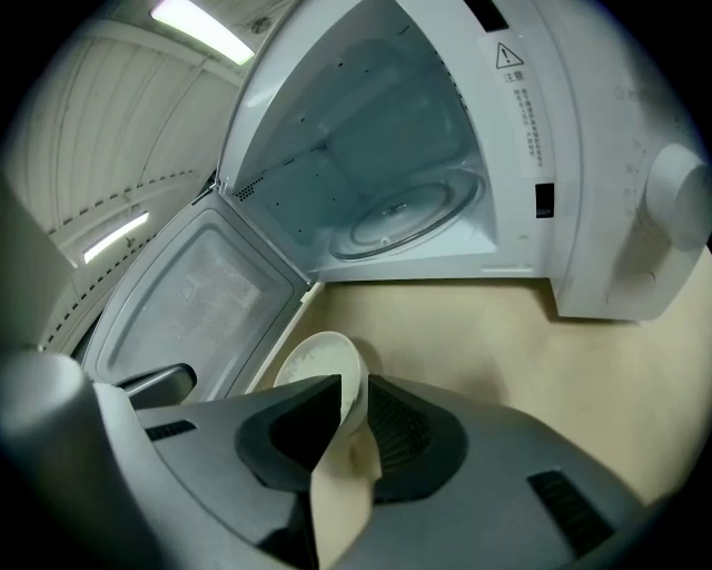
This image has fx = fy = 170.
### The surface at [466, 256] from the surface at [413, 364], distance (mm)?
Close to 104 mm.

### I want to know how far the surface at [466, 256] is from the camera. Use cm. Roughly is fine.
I'd estimate 12 cm.

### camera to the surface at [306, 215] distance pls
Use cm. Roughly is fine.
It's 32 cm away.

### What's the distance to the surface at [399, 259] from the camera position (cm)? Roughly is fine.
The surface at [399, 259] sits about 17 cm away.

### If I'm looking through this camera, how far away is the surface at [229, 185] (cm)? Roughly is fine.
Roughly 18 cm from the viewpoint.

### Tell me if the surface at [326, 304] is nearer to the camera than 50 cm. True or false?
True

